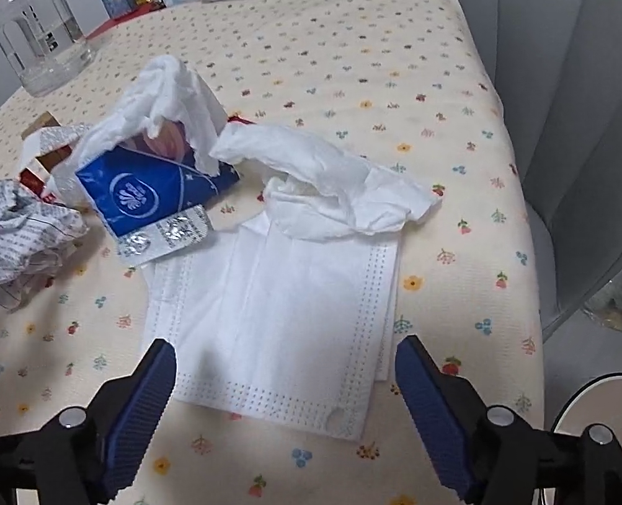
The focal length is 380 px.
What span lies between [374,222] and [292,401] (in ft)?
0.243

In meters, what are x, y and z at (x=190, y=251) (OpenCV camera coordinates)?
(-0.051, 0.000, 0.156)

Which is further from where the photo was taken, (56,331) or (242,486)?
(56,331)

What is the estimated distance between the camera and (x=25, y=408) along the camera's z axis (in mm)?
142

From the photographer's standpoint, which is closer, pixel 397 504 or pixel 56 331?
pixel 397 504

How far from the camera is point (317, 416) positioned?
0.129 m

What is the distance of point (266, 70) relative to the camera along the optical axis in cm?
28.9

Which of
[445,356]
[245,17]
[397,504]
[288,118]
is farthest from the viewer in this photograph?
[245,17]

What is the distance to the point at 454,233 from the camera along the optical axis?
0.166m

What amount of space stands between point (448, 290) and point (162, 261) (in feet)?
0.394

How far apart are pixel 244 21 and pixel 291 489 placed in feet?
1.483

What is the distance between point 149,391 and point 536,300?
0.503 ft

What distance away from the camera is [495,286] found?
0.482ft

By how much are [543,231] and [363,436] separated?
513mm

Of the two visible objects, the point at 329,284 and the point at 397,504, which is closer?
the point at 397,504

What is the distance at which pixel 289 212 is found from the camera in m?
0.157

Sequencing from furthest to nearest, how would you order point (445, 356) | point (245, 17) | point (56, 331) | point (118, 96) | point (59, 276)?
point (245, 17)
point (118, 96)
point (59, 276)
point (56, 331)
point (445, 356)

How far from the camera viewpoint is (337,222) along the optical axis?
0.154 metres

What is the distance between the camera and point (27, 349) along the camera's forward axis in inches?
6.47

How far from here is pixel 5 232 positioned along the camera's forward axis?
156 mm

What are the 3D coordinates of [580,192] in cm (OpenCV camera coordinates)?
(35.9, -7.5, 40.9)

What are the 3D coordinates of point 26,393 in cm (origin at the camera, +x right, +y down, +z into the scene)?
(-14.6, 7.5, 14.7)

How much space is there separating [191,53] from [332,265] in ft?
1.053
